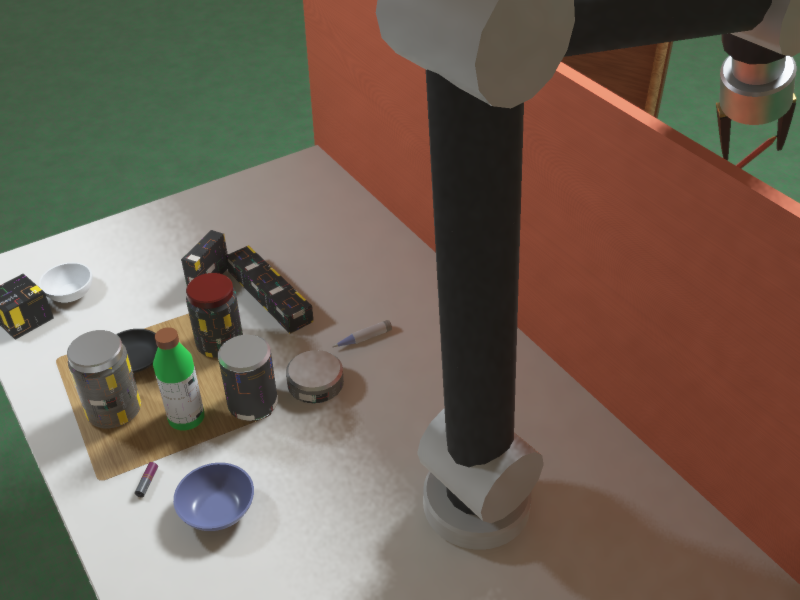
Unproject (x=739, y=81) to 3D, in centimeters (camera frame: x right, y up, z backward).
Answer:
(40.2, 25.9, -108.3)

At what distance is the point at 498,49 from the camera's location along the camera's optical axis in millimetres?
681

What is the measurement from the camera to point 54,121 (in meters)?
3.51

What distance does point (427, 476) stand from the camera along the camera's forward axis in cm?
121.4

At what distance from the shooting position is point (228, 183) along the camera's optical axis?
70.32 inches

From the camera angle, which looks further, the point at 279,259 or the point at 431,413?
the point at 279,259

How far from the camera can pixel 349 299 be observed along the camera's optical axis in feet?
5.02

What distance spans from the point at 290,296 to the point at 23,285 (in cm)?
42.9

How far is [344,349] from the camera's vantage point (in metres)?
1.44

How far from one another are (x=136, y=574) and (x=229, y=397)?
0.902ft

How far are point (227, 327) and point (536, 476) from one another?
1.730ft

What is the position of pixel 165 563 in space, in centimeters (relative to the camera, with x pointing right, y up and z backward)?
(-29.7, -33.3, -115.7)

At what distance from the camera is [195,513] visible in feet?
3.96

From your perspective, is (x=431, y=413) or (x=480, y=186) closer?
(x=480, y=186)

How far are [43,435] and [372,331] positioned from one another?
50.9 centimetres

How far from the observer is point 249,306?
1.52 metres

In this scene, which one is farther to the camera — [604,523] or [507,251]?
[604,523]
